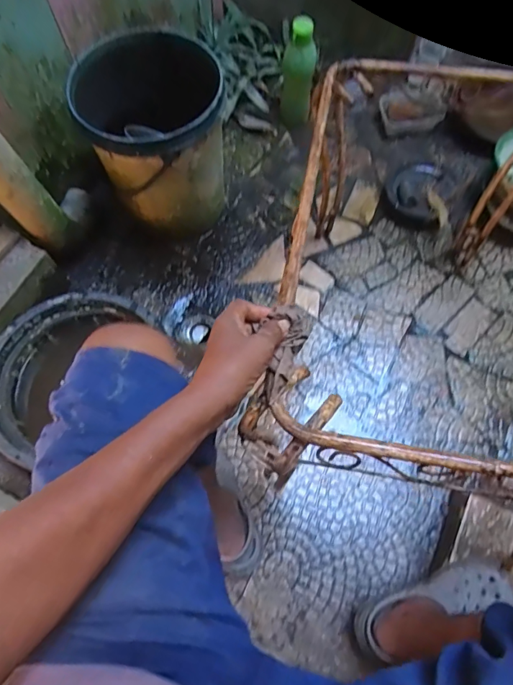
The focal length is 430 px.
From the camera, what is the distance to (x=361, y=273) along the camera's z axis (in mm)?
1091

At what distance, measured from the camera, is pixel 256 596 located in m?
0.808

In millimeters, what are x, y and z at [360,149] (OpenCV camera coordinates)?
(288, -537, 1206)

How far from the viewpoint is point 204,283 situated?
42.94 inches

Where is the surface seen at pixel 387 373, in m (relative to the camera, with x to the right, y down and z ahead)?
(0.298, 0.070, 0.986)

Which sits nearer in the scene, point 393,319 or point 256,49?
point 393,319

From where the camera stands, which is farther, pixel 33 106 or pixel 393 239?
pixel 393 239

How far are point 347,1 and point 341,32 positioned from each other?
0.232 ft

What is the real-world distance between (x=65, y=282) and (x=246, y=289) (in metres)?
0.442

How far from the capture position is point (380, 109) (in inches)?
47.99

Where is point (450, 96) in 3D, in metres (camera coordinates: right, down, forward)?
(0.517, -0.657, 1.156)

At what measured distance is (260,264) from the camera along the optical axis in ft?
3.620

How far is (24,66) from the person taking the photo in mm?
854

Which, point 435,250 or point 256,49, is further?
point 256,49

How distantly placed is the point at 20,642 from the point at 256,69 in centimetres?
141.2

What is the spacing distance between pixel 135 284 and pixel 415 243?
713mm

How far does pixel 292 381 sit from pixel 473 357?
68.9 centimetres

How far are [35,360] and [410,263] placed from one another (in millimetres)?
905

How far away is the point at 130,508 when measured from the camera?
0.348 m

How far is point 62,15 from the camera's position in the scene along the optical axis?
877 millimetres

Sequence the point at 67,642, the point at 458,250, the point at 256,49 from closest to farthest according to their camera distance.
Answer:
the point at 67,642 → the point at 458,250 → the point at 256,49

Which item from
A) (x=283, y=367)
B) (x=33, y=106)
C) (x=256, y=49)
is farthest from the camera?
(x=256, y=49)

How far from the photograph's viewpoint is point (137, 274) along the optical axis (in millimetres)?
1086
